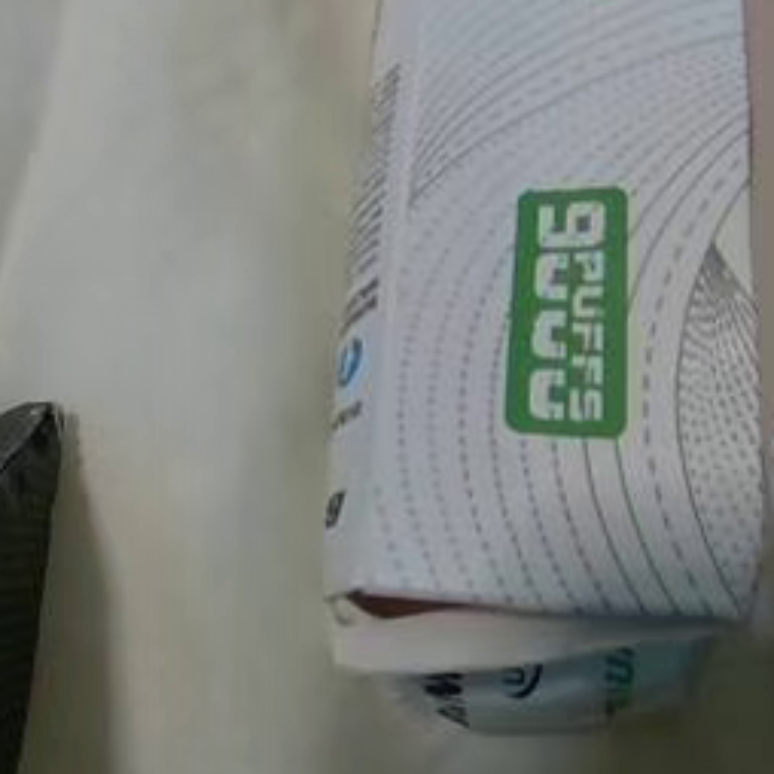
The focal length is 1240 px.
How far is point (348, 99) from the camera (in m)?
0.134
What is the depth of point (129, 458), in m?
0.112
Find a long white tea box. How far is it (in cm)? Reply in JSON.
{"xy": [568, 175], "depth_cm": 10.6}
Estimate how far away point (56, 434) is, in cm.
10.8
